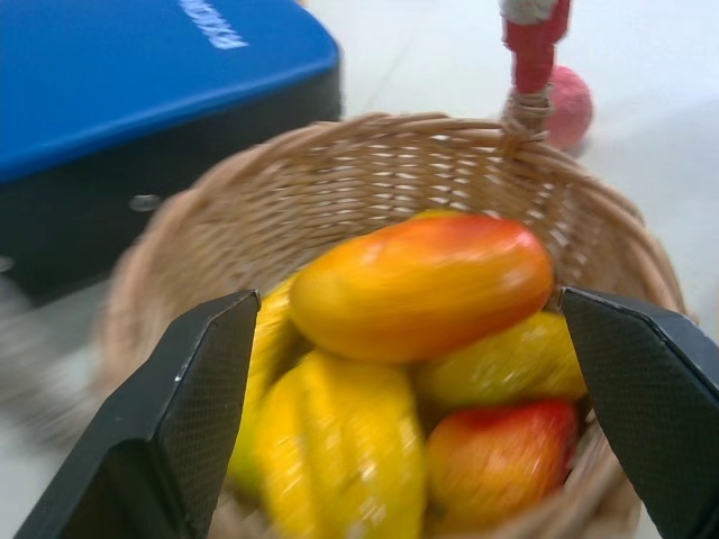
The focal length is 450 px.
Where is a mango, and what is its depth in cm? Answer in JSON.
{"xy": [406, 292], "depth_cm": 15.2}
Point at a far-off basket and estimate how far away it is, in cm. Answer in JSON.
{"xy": [326, 184], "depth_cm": 22.1}
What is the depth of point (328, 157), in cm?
21.1
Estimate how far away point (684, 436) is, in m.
0.064
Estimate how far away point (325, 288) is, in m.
0.162
